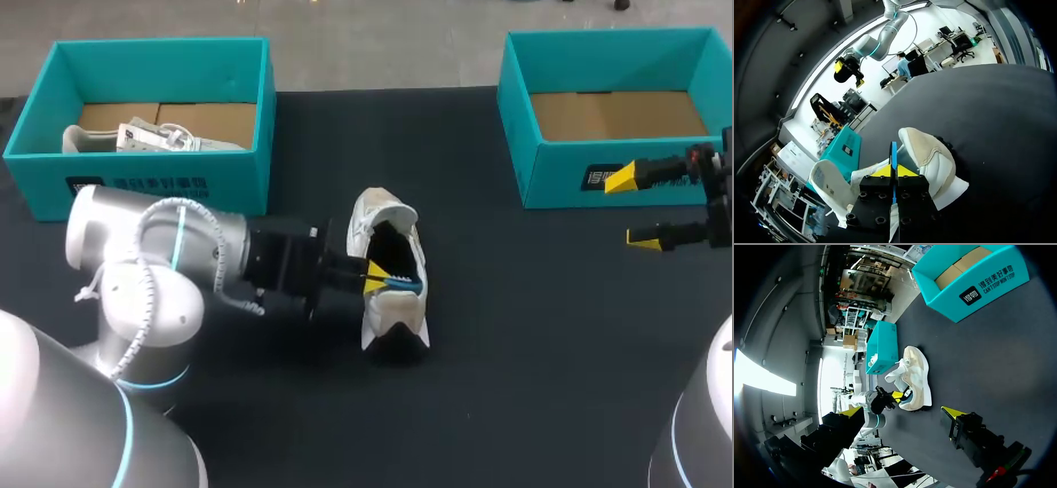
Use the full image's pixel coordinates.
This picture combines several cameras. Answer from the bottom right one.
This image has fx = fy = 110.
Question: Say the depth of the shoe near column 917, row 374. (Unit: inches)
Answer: about 16.0 inches

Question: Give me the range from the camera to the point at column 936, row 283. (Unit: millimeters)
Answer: about 362 millimeters

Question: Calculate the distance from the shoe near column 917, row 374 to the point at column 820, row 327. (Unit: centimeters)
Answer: about 533.4 centimeters

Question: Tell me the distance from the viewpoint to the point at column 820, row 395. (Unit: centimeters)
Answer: about 367.9 centimeters

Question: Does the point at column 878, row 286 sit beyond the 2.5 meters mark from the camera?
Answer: yes

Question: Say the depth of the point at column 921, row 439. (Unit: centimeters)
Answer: about 42.5 centimeters

